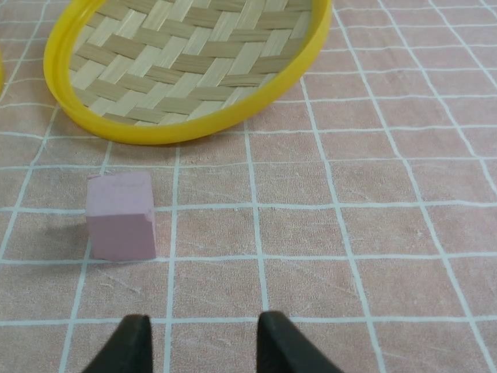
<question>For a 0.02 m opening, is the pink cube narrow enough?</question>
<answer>no</answer>
